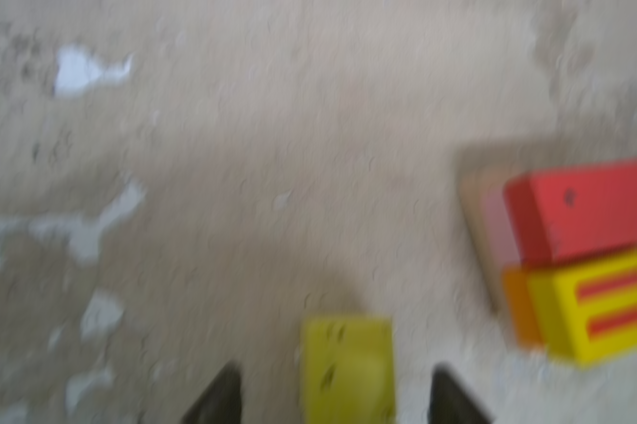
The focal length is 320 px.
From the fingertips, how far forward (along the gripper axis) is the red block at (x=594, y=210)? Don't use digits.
forty millimetres
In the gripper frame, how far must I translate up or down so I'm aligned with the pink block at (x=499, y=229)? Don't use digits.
up by twenty millimetres
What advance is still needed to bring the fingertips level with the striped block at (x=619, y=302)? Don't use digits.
twenty-one millimetres
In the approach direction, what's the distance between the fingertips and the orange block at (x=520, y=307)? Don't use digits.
thirty-four millimetres
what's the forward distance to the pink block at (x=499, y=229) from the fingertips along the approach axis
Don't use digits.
fifty-two millimetres
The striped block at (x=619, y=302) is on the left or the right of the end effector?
right
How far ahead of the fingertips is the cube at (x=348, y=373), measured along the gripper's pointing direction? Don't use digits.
nine millimetres
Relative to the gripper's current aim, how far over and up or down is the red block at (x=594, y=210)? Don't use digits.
right by ninety-four millimetres, then up by thirty-four millimetres
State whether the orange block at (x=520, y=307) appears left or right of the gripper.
right
